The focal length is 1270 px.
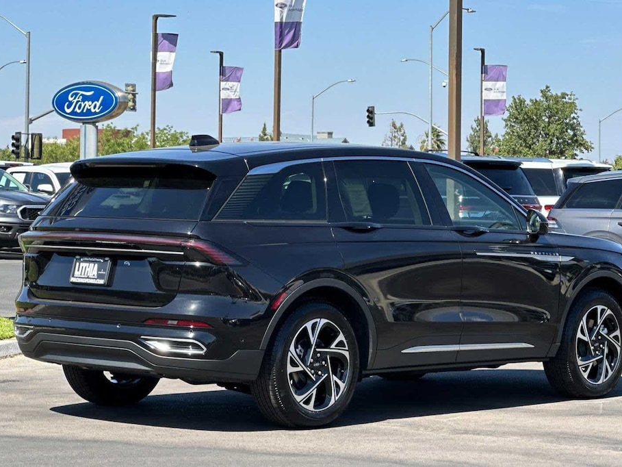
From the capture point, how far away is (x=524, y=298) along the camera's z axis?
339 inches

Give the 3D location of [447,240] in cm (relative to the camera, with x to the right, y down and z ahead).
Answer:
(88, 4, 818)

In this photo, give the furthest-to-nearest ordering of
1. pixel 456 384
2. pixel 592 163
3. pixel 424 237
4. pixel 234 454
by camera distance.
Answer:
pixel 592 163, pixel 456 384, pixel 424 237, pixel 234 454

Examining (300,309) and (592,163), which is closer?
(300,309)

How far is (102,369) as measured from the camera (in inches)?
285

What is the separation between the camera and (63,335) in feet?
24.1

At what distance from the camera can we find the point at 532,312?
865 cm

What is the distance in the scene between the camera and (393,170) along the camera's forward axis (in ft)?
26.9

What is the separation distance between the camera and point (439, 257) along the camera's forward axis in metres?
8.09

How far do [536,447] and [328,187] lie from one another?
6.60 feet

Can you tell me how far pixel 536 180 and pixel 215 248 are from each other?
19407 mm

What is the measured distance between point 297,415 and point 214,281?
3.18ft

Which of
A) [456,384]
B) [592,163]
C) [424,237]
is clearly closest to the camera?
[424,237]

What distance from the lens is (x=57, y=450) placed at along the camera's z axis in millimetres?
6674

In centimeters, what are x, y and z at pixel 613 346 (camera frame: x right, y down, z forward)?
(221, 83, 924)

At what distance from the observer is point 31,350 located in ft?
24.8

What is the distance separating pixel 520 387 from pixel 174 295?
3587mm

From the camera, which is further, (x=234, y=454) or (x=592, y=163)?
(x=592, y=163)

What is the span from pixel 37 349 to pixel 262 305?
145cm

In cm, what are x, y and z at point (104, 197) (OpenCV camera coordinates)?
(-123, -21, 758)

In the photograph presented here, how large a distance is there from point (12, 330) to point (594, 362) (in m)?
5.51

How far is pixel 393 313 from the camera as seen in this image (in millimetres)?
7784

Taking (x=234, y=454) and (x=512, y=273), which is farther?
(x=512, y=273)
